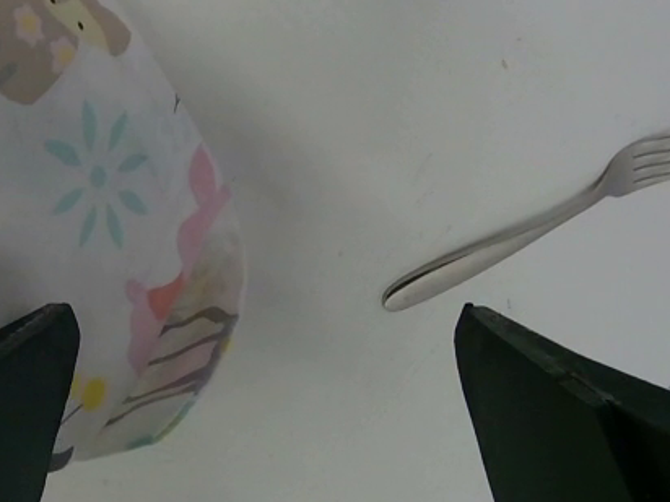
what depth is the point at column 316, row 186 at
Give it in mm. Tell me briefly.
Looks like 244 millimetres.
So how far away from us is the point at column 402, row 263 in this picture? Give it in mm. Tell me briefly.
Maybe 282 millimetres.
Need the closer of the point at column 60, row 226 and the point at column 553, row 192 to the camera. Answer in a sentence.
That would be the point at column 60, row 226.
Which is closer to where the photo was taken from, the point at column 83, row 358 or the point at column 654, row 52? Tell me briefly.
Looks like the point at column 83, row 358.
